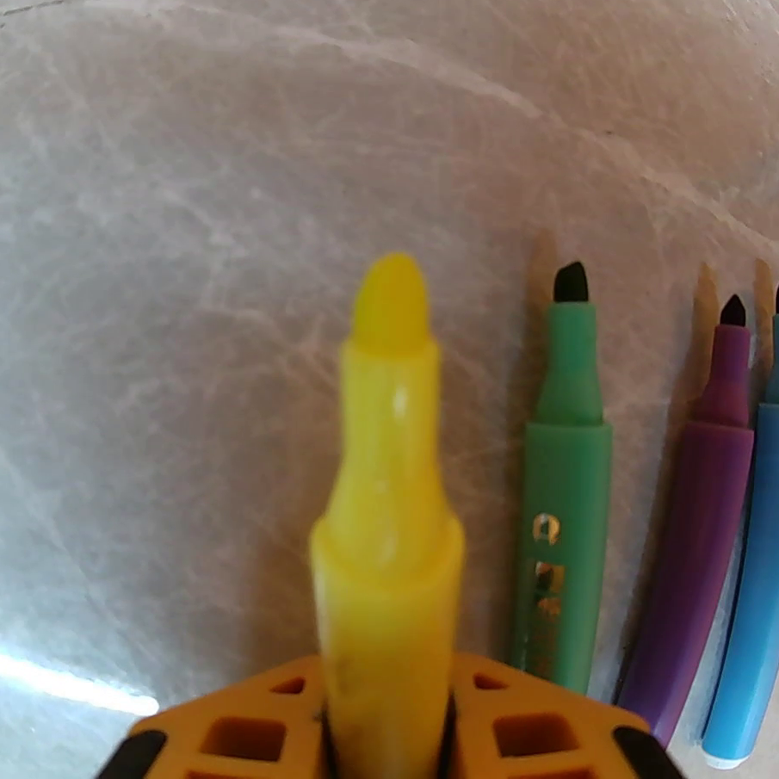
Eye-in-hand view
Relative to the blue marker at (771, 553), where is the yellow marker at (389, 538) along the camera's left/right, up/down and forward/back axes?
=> left by 8.3 centimetres, up by 2.0 centimetres, back by 3.3 centimetres
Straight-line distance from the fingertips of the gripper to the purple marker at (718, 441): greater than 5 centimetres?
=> yes
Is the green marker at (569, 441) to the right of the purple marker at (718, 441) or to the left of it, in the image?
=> left
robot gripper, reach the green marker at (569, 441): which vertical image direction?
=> up
